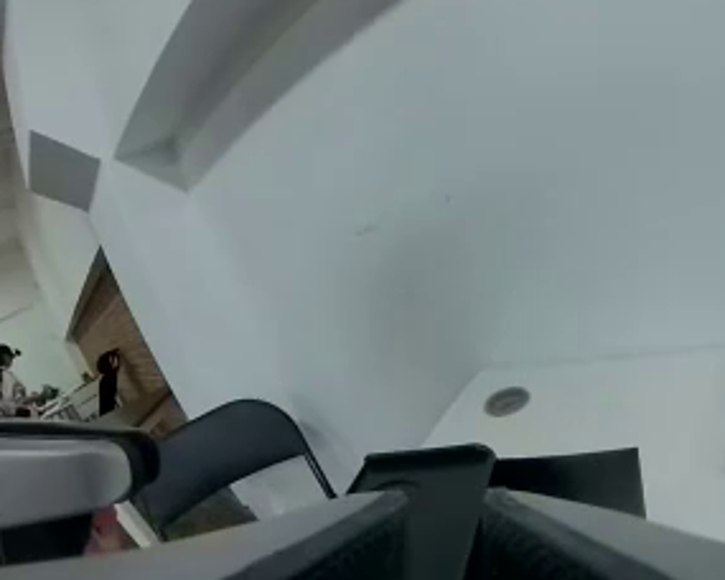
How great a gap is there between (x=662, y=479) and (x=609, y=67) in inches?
16.77

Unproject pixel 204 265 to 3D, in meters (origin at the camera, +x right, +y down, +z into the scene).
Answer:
(-0.430, -0.066, 1.042)

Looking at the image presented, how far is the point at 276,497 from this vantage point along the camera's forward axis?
3.979 ft

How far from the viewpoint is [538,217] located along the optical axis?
1.494 feet

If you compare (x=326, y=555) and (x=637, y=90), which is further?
(x=637, y=90)

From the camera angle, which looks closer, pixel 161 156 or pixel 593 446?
pixel 593 446

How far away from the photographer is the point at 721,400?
0.913 feet

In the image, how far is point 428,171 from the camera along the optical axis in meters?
0.536

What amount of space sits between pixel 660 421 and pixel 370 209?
515 millimetres

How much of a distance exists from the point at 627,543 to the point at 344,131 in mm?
635

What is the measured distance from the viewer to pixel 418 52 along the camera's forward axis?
47.2cm

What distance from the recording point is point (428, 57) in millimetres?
466

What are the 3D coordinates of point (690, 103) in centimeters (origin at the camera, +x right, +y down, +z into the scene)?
(33.0, -20.3, 28.8)

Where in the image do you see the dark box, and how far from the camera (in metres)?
(563,482), 0.260 metres

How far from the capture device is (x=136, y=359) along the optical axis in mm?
2503

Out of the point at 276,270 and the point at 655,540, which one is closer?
the point at 655,540

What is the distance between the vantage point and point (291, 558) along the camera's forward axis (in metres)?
0.064

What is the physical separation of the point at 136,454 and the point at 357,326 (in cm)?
64.9
